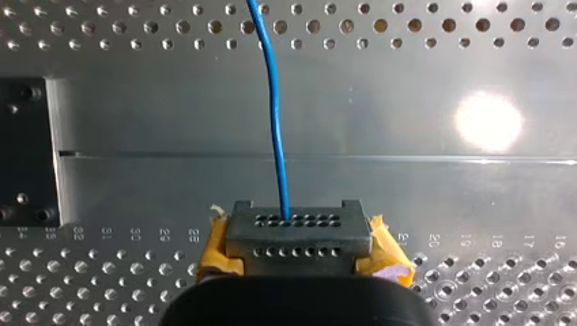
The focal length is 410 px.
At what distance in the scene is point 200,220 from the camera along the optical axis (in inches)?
10.84

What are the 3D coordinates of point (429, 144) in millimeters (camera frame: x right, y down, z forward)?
(87, -19, 258)

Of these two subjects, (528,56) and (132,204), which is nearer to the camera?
(528,56)

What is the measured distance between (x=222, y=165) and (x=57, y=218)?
117 mm

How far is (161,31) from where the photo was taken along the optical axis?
25.4 cm

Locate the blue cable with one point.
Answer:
(276,110)

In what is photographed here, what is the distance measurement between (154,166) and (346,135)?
0.417ft

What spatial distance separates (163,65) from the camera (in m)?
0.26

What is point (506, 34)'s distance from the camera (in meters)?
0.24

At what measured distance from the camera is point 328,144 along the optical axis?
26.1cm

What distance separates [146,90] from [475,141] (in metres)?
0.21

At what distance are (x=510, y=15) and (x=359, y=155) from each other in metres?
0.12

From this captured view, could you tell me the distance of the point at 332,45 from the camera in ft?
0.83

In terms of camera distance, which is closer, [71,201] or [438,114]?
[438,114]

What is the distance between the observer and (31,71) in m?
0.26

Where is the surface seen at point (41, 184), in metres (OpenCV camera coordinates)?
(-0.165, 0.006, 0.273)

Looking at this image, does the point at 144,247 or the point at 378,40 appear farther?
the point at 144,247

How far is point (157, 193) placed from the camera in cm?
27.4
